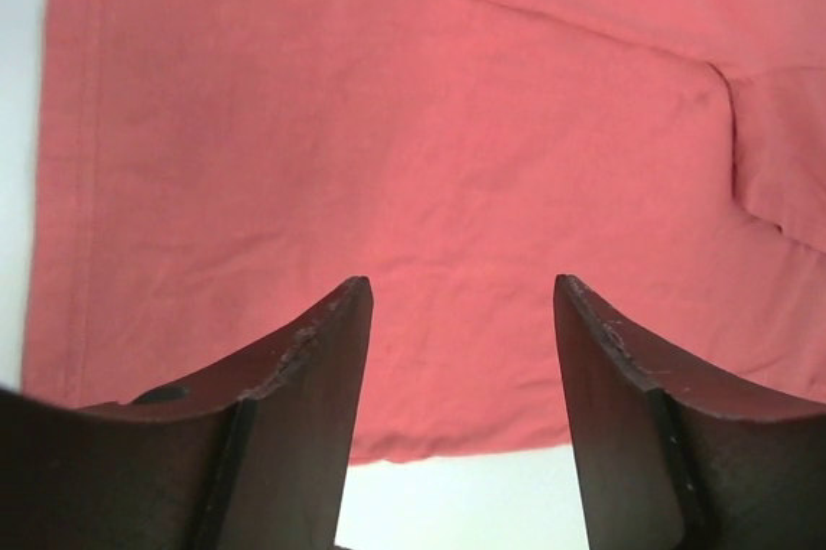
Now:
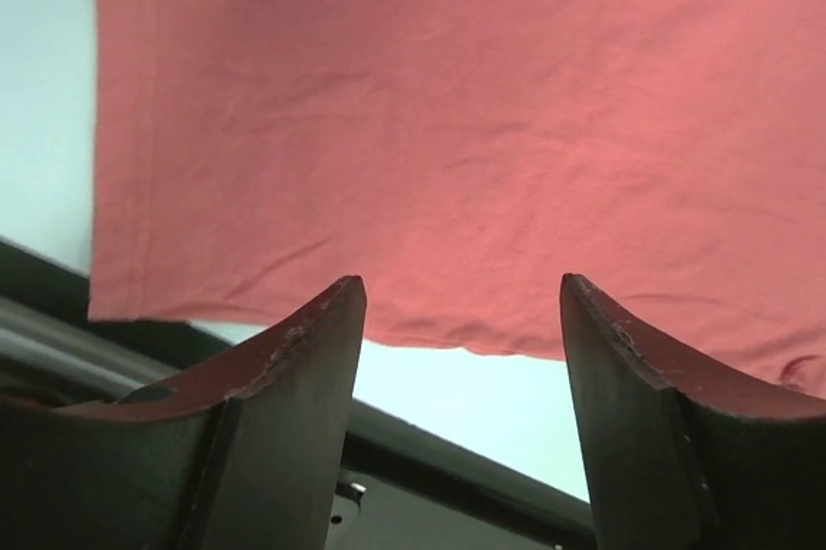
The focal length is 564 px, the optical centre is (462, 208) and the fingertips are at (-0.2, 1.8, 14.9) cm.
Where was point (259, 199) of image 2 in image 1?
[188, 354]
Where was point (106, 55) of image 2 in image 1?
[43, 244]
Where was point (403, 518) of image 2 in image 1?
out of view
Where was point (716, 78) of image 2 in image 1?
[552, 203]
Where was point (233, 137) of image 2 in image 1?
[163, 302]
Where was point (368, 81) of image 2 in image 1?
[282, 239]
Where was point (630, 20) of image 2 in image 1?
[481, 169]
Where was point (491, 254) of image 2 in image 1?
[399, 370]
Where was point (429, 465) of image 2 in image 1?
out of view
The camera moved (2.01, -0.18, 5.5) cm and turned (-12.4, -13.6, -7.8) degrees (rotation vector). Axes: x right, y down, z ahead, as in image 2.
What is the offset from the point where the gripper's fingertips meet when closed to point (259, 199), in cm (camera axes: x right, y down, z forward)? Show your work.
Match in image 1: (188, 354)
Lens distortion: small
Corrected for the turn = (188, 354) rotated by (12.4, 13.6, 7.8) degrees = (336, 196)
Parallax in x = 336 - 259 = 77 px
Pixels from centre = 336 - 462 = -126 px
Depth = (focal length * move right - pixels from centre * move ahead) / parallax = (564 * 2.01 - (-126) * 5.5) / 77 = (1133.64 - (-693)) / 77 = 1826.64 / 77 = 23.7 cm
Right of the camera = (x - centre x) * depth / focal length = (259 - 462) * 23.7 / 564 = -8.5 cm
Down from the camera = (y - centre y) * depth / focal length = (199 - 208) * 23.7 / 564 = -0.4 cm
Offset = (right, down, depth) - fingertips = (-8.5, -0.4, 23.7) - (-0.2, 1.8, 14.9) = (-8.3, -2.2, 8.8) cm
Would closing now pinch that exact spot? no
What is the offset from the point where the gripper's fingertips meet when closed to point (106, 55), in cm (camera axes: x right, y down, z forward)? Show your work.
Match in image 1: (43, 244)
Lens distortion: small
Corrected for the turn = (43, 244) rotated by (12.4, 13.6, 7.8) degrees = (224, 82)
Parallax in x = 224 - 106 = 118 px
Pixels from centre = 224 - 462 = -238 px
Depth = (focal length * move right - pixels from centre * move ahead) / parallax = (564 * 2.01 - (-238) * 5.5) / 118 = (1133.64 - (-1309)) / 118 = 2442.64 / 118 = 20.7 cm
Right of the camera = (x - centre x) * depth / focal length = (106 - 462) * 20.7 / 564 = -13.1 cm
Down from the camera = (y - centre y) * depth / focal length = (55 - 208) * 20.7 / 564 = -5.6 cm
Offset = (right, down, depth) - fingertips = (-13.1, -5.6, 20.7) - (-0.2, 1.8, 14.9) = (-12.9, -7.4, 5.8) cm
Would closing now pinch that exact spot? no
